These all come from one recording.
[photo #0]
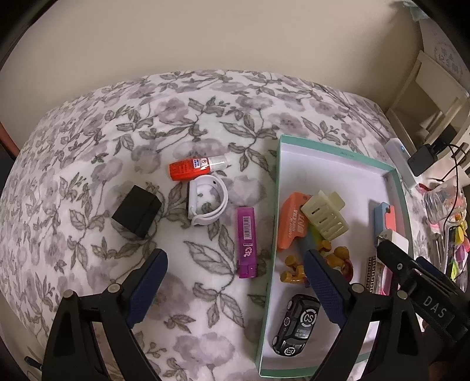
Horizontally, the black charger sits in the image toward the left.
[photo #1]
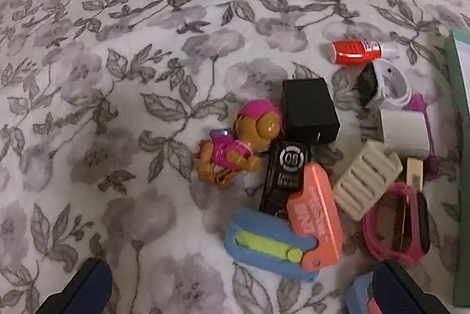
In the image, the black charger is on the right.
